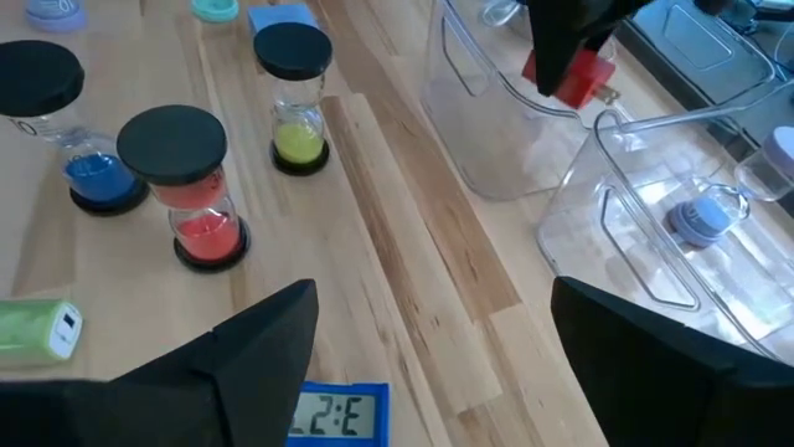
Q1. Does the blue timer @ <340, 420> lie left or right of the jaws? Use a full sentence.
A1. To grasp the blue timer @ <340, 420>, the jaws have to slide left.

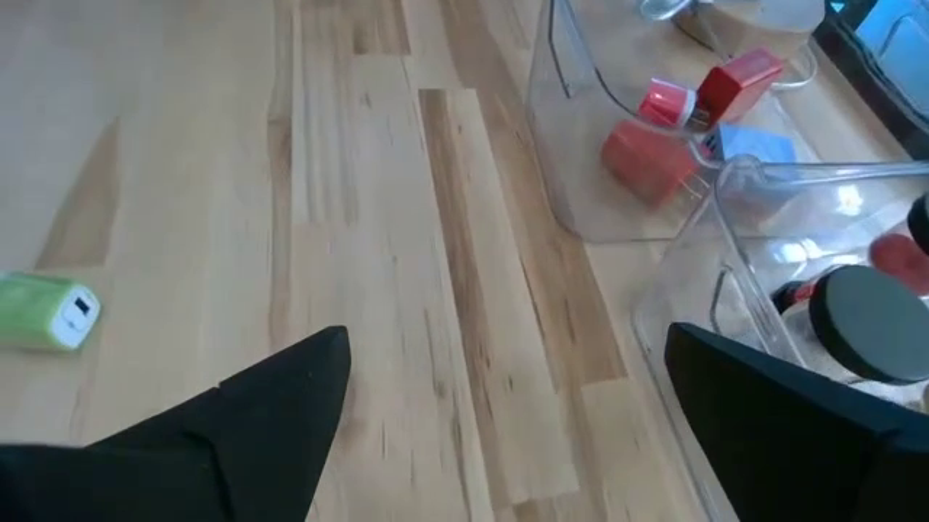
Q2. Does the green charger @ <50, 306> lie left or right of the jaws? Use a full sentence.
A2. To grasp the green charger @ <50, 306>, the jaws have to slide left.

